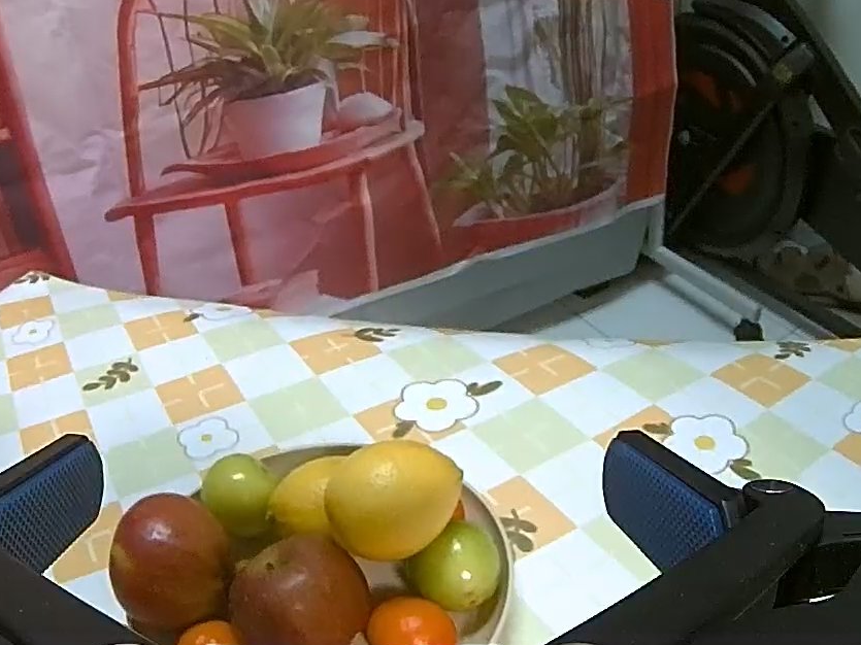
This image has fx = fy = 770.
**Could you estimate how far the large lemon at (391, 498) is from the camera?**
32.9 centimetres.

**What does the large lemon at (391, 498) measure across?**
5.7 centimetres.

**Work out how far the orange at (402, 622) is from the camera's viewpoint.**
32.2 centimetres.

